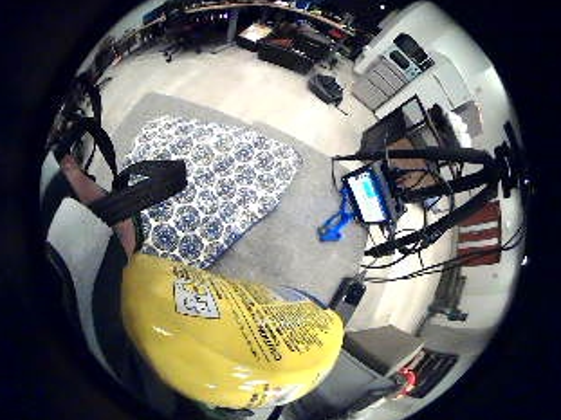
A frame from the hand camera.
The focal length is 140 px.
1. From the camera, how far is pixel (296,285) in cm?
That's 25.7 cm.
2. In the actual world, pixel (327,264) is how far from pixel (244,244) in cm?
About 18.3 cm.
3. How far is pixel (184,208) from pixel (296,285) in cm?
The distance is about 24.6 cm.
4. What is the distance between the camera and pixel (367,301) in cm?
It's 91.5 cm away.
